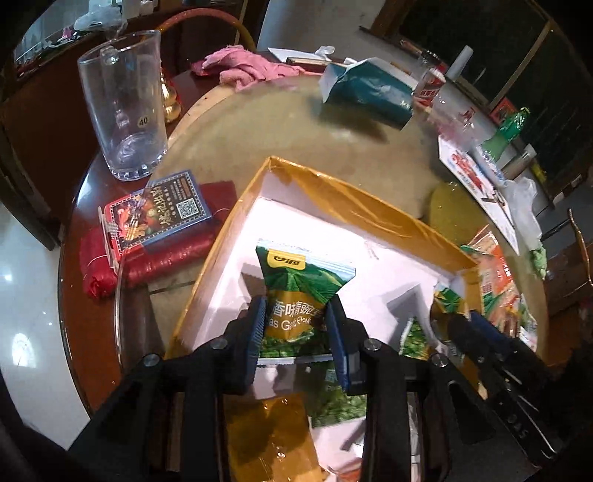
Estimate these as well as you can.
Input: is the pink cloth near [245, 67] closer than 500 mm to the camera
a. Yes
b. No
Output: a. Yes
Input: Give the 3D distance separating the teal tissue pack near [367, 89] and the green pea packet near [297, 293].
a. 308 mm
b. 206 mm
c. 461 mm
d. 137 mm
Output: a. 308 mm
Input: Check: the teal tissue pack near [367, 89] nearer than 210 mm to camera?
a. No
b. Yes
Output: a. No
Input: distance camera the white-lined yellow box near [352, 200]
a. 299 mm
b. 162 mm
c. 549 mm
Output: b. 162 mm
Input: i need the depth for the green pea packet near [297, 293]
a. 163 mm
b. 104 mm
c. 257 mm
d. 405 mm
Output: b. 104 mm
Input: Determine whether the red roll near [179, 252] is positioned at a distance of less than 100 mm from the camera.
a. No
b. Yes
Output: a. No
Input: What distance separates the point at [189, 301] from the camera?
a. 58 mm
b. 97 mm
Output: b. 97 mm
Input: Find the depth of the point at [330, 311].
a. 102 mm
b. 155 mm
Output: a. 102 mm
